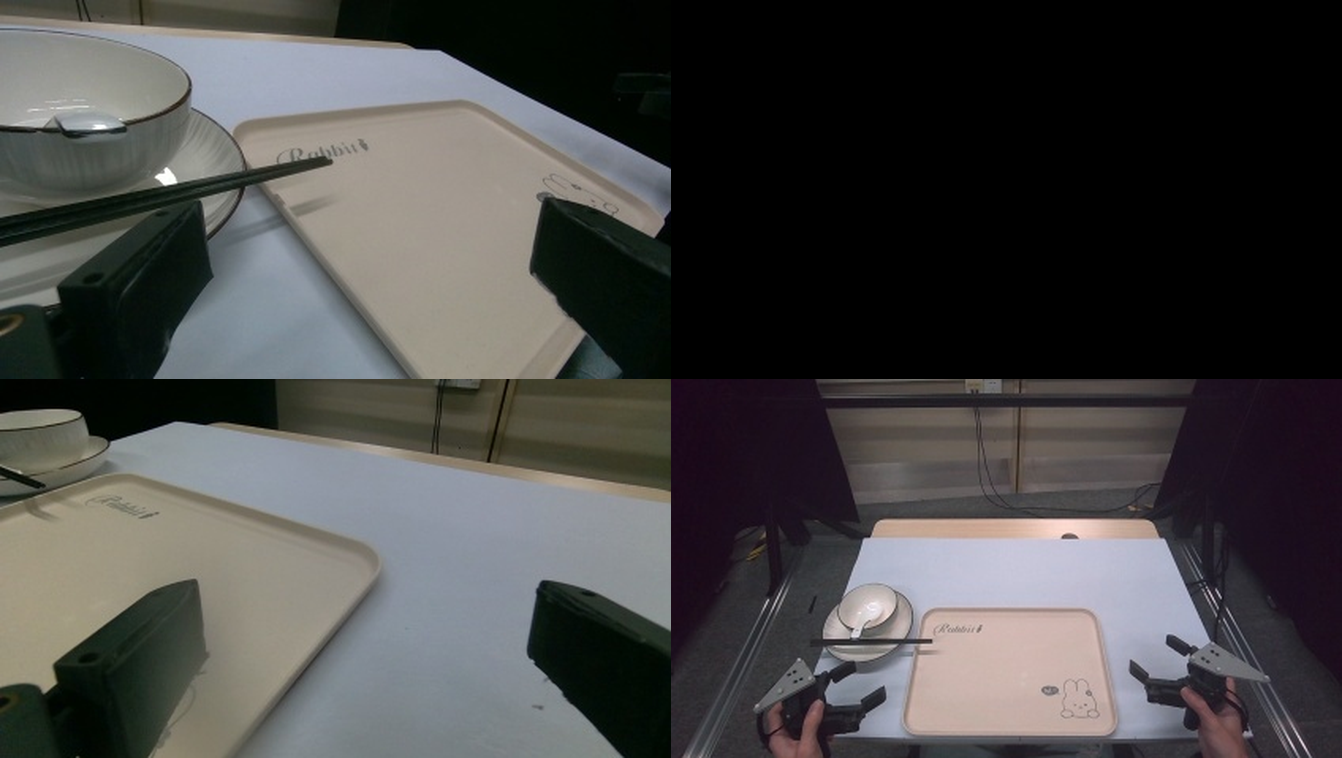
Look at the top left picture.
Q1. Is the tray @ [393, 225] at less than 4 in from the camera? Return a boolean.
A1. false

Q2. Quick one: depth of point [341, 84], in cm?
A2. ~44.1 cm

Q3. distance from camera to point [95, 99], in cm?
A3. ~20.3 cm

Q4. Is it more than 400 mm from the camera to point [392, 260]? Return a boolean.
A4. false

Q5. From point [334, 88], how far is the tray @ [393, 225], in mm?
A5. ~242 mm

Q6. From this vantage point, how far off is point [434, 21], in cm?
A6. ~126.1 cm

